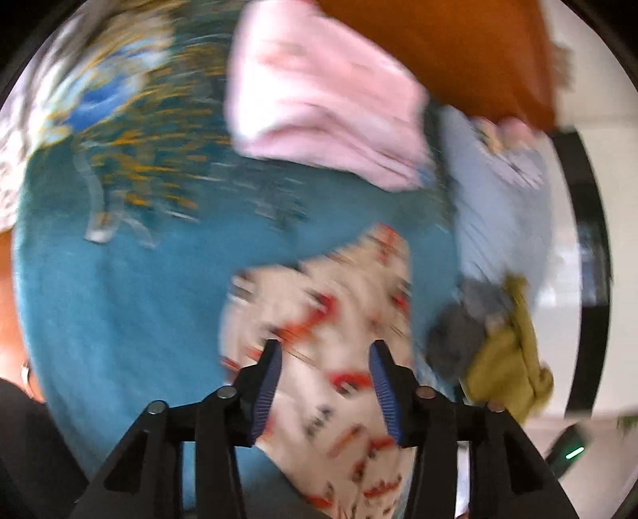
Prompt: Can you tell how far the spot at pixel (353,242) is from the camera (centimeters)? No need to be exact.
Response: About 27cm from the camera.

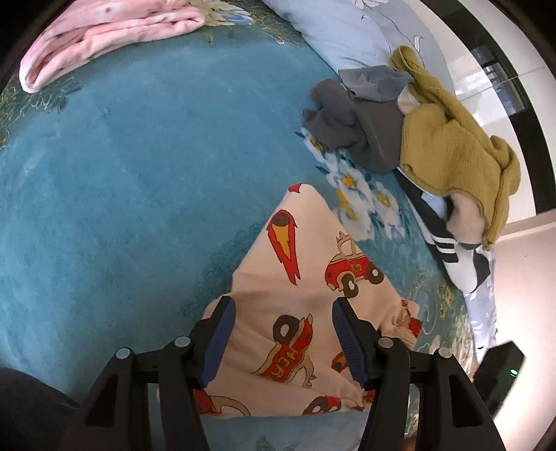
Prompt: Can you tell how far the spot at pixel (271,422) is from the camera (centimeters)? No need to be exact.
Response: About 16cm from the camera.

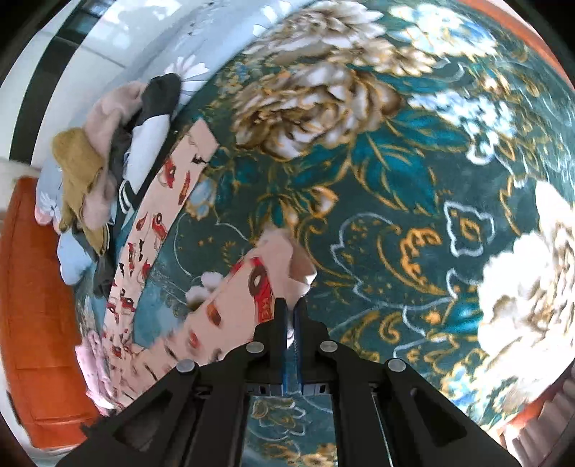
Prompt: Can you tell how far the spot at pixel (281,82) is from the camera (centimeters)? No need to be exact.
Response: About 24cm from the camera.

